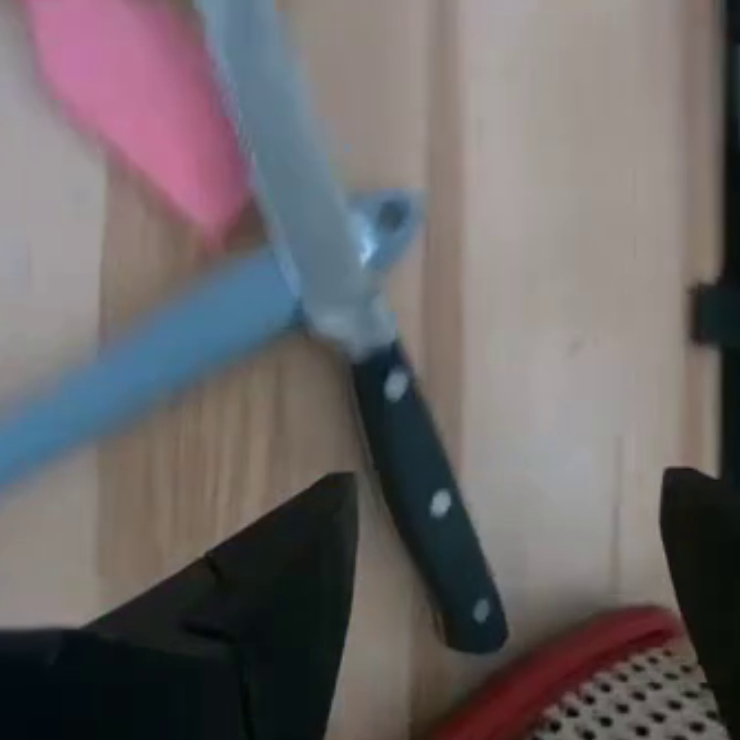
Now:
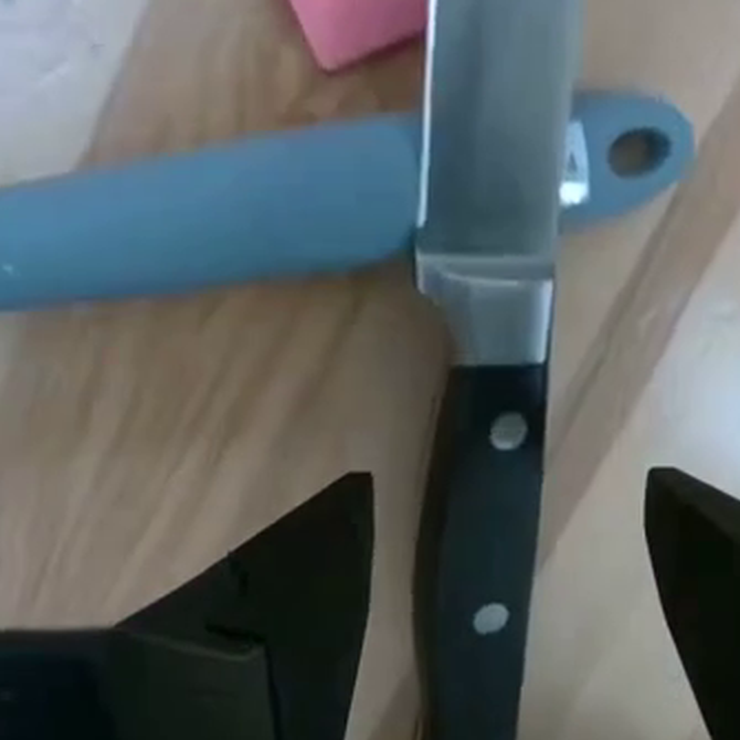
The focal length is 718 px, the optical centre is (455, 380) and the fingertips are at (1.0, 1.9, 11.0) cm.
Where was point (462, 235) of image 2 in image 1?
[326, 287]
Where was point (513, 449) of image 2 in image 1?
[407, 389]
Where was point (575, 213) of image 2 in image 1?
[375, 262]
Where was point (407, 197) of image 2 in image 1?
[281, 288]
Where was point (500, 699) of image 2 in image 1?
[470, 557]
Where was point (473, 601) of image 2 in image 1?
[430, 492]
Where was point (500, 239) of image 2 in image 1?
[346, 282]
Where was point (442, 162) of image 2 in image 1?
[297, 256]
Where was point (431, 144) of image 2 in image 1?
[289, 250]
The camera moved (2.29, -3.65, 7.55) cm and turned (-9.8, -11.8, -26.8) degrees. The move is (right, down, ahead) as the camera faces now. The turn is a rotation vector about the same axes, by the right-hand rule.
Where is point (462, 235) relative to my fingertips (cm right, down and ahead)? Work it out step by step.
In image 1: (326, 287)
Lens distortion: small
Corrected for the turn = (326, 287) rotated by (9.8, 11.8, 26.8) degrees = (554, 147)
Disparity in x = 554 − 462 = 92 px
Pixels from centre = 554 − 455 = 99 px
Depth = (focal length × move right − pixels from centre × move ahead) / disparity = (718 × 2.29 − 99 × 7.55) / 92 = (1644.22 − 747.45) / 92 = 896.77 / 92 = 9.7 cm
Right of the camera = (x − centre x) × depth / focal length = (462 − 455) × 9.7 / 718 = 0.1 cm
Down from the camera = (y − centre y) × depth / focal length = (235 − 380) × 9.7 / 718 = -2.0 cm
From the fingertips = (right, down, depth) − fingertips = (0.1, -2.0, 9.7) − (1.0, 1.9, 11.0) = (-0.9, -3.9, -1.3) cm
If I closed now, would that point be between the fingertips? no
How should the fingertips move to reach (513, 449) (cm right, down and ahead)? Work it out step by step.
In image 1: (407, 389)
Lens distortion: small
Corrected for the turn = (407, 389) rotated by (9.8, 11.8, 26.8) degrees = (581, 280)
Disparity in y = 280 − 449 = -169 px
Pixels from centre = 280 − 380 = -100 px
Depth = (focal length × move down − pixels from centre × move ahead) / disparity = (718 × (-3.65) − (-100) × 7.55) / (-169) = (-2620.7 − (-755)) / (-169) = -1865.7 / (-169) = 11.0 cm
Right of the camera = (x − centre x) × depth / focal length = (513 − 455) × 11.0 / 718 = 0.9 cm
Down from the camera = (y − centre y) × depth / focal length = (449 − 380) × 11.0 / 718 = 1.1 cm
From the fingertips = (right, down, depth) − fingertips = (0.9, 1.1, 11.0) − (1.0, 1.9, 11.0) = (-0.1, -0.8, 0.0) cm
If I closed now, would that point be between the fingertips? yes
